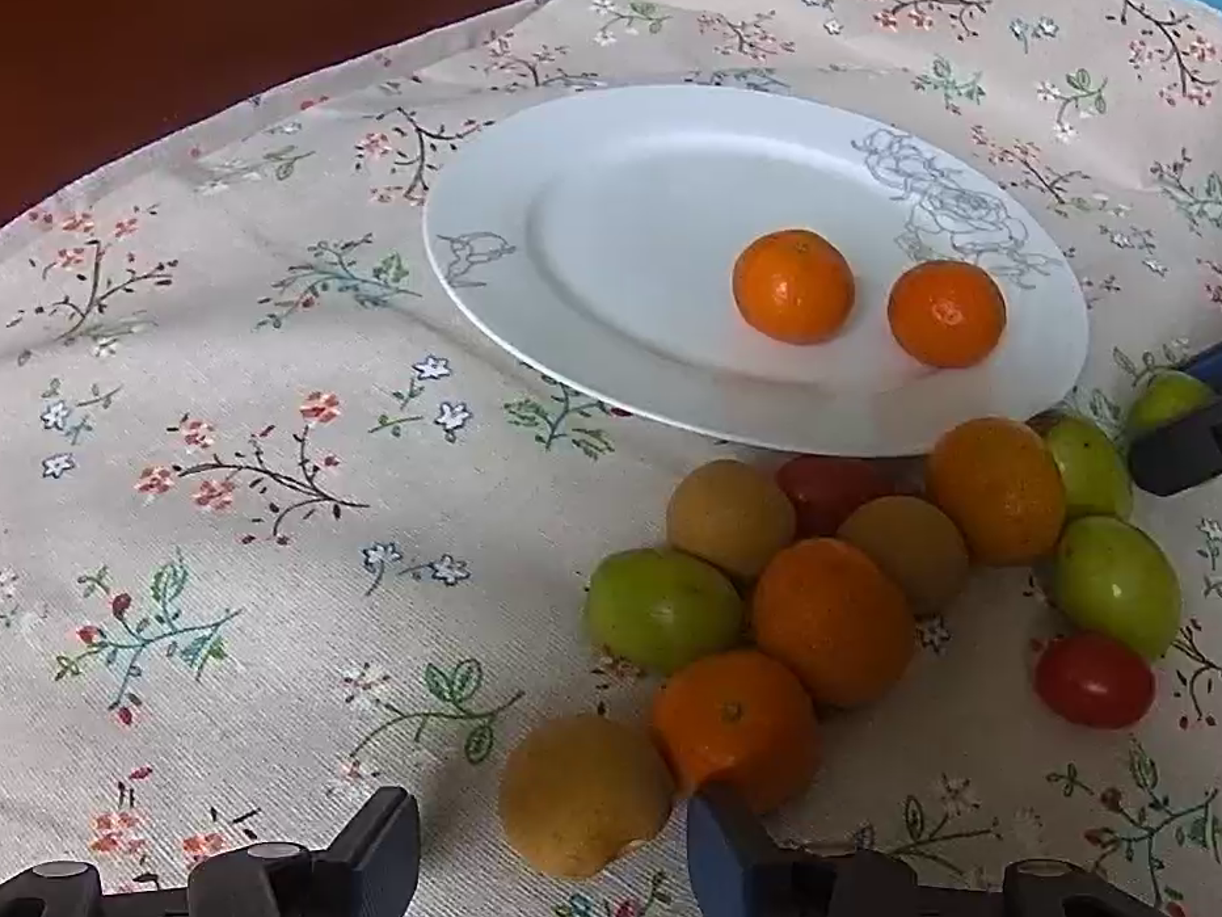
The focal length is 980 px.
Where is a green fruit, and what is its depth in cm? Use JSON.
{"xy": [660, 609], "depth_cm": 18.4}
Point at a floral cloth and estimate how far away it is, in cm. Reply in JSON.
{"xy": [171, 526], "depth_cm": 21.5}
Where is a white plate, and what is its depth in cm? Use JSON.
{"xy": [586, 231], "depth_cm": 28.7}
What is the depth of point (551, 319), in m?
0.245
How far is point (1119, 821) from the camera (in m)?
0.171
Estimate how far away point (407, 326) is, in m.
0.257
